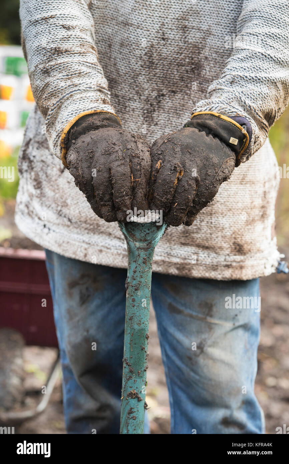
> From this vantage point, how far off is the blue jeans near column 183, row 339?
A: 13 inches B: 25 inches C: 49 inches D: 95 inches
C: 49 inches
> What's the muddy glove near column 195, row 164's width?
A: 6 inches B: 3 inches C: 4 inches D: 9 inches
C: 4 inches
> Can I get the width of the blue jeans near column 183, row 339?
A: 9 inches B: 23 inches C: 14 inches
C: 14 inches
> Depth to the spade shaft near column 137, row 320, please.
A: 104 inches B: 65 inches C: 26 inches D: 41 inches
D: 41 inches
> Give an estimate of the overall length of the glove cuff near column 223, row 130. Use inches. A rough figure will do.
3 inches
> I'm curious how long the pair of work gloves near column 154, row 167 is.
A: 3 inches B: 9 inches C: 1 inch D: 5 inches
B: 9 inches
